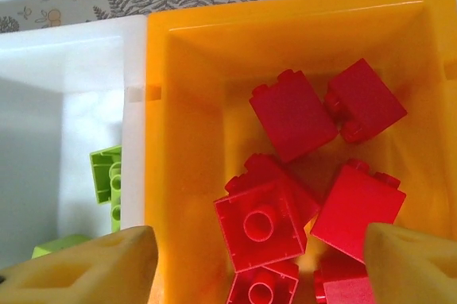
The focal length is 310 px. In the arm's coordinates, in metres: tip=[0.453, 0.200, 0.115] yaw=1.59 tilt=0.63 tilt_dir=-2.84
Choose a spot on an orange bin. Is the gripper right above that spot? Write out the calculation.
Orange bin: at (187, 50)
Where the gripper would land: (277, 220)
Gap right in the picture ≈ -0.036 m
Gap up in the picture ≈ 0.074 m
Picture right, in the arm's axes = (cos(yaw), sin(yaw)) = (cos(1.59), sin(1.59)) = (-0.019, 1.000)
Picture up, in the arm's axes = (-sin(yaw), cos(yaw)) = (-1.000, -0.019)
Move = gap right * picture right + gap up * picture up = -0.036 * (-0.019, 1.000) + 0.074 * (-1.000, -0.019) = (-0.073, -0.037) m
Goal = tip + move = (0.453, 0.200) + (-0.073, -0.037) = (0.380, 0.163) m
Length of the move = sqrt((-0.073)^2 + (-0.037)^2) = 0.082 m
Lined up (within 0.02 m)? 0.082 >= 0.02, so no
